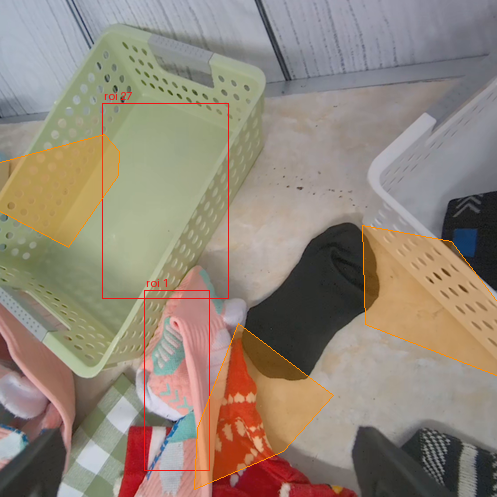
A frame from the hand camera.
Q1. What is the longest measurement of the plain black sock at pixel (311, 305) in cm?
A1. 14.9 cm or so.

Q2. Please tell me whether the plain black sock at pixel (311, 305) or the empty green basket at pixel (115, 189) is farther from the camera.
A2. The empty green basket is the more distant one.

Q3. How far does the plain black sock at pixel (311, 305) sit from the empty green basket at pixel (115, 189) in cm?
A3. Estimated: 26.4 cm.

